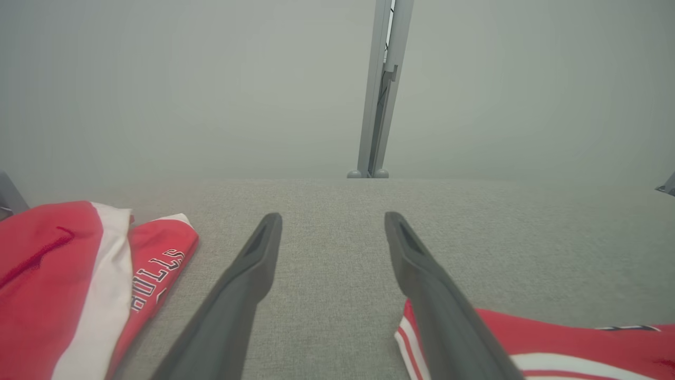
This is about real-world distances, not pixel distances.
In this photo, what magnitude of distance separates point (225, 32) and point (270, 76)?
115 mm

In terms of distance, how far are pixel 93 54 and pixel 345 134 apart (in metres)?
0.566

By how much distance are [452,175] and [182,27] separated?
73.2 cm

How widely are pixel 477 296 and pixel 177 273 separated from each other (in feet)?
0.861

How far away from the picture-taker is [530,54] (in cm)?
56.8

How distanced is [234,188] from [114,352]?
0.244m

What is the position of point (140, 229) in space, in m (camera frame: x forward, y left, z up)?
(0.236, 0.185, -0.025)

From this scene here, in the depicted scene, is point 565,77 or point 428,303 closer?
point 428,303

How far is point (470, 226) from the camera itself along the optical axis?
0.311 meters

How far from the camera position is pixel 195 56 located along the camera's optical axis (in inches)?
20.77

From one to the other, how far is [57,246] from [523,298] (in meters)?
0.389

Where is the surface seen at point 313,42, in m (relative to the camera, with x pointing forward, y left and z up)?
(0.532, 0.052, 0.335)

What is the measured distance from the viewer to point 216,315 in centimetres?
6.2

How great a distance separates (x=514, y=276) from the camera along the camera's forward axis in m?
0.246

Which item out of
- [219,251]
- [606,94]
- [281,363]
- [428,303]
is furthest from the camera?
[606,94]

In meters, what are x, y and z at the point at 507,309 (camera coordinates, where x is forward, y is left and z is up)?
(0.215, -0.144, -0.090)

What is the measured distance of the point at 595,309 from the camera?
219 mm

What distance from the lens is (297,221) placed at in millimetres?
303

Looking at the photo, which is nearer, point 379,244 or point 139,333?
point 139,333

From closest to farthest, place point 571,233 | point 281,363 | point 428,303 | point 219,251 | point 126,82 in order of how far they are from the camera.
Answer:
point 428,303 < point 281,363 < point 219,251 < point 571,233 < point 126,82

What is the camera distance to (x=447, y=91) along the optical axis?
2.004 ft

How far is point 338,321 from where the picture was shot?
201mm
